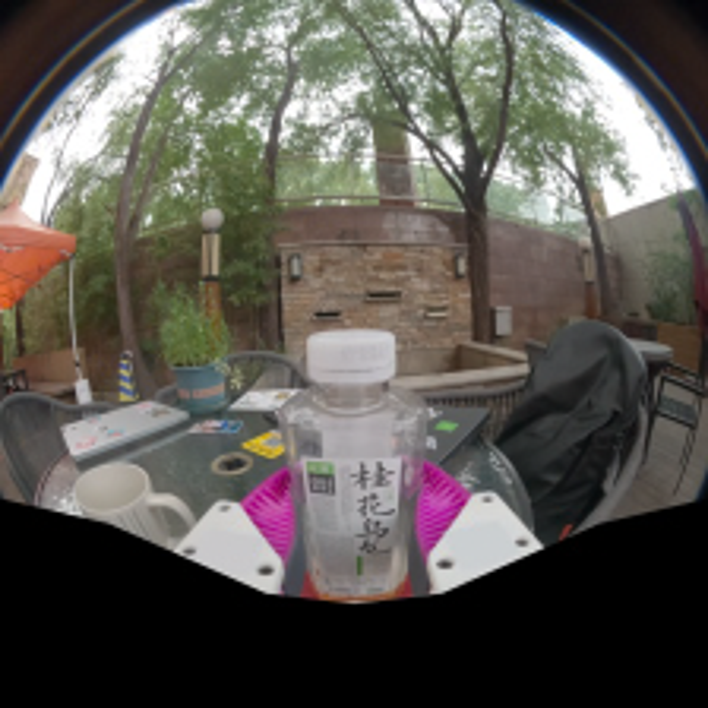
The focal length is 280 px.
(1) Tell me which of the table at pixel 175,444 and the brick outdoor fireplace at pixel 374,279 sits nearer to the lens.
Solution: The table
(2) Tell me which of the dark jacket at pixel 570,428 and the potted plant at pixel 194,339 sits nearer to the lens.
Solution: The dark jacket
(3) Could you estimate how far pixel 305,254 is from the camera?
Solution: ~3.26 metres
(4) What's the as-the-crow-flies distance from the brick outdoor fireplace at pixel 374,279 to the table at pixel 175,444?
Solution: ~3.25 metres
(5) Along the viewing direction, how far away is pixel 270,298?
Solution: ~3.02 metres
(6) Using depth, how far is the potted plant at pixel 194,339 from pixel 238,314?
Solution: ~2.88 metres
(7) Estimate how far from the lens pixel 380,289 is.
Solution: ~3.44 metres
